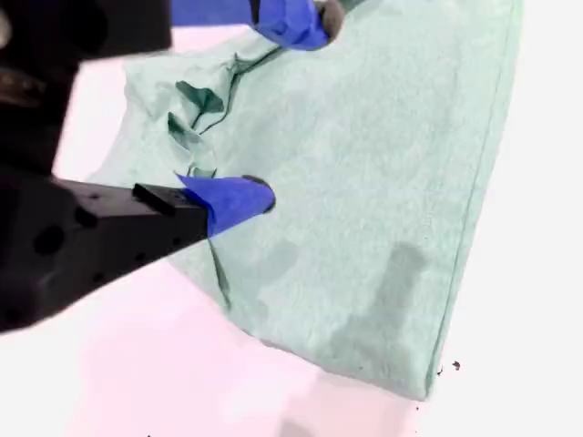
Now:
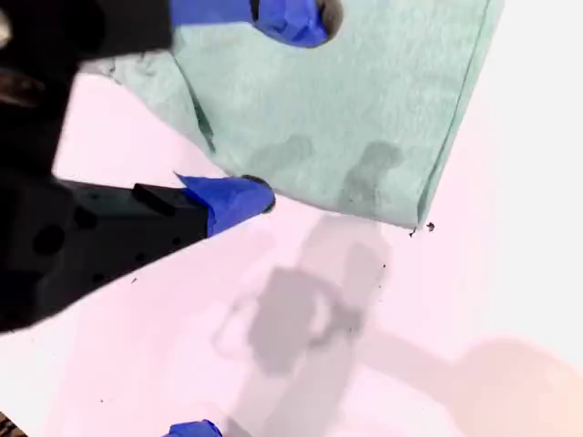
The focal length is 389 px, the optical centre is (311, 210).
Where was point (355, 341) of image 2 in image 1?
out of view
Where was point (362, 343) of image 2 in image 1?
out of view
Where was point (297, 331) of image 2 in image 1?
out of view
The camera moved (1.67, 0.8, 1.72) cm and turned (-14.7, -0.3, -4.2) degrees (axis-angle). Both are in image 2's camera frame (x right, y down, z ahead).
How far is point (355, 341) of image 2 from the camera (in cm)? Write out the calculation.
Match in image 1: out of view, so can't triangulate
Depth by eye ≈ 17.9 cm
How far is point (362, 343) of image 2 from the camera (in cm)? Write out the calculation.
Match in image 1: out of view, so can't triangulate
Depth by eye ≈ 17.8 cm
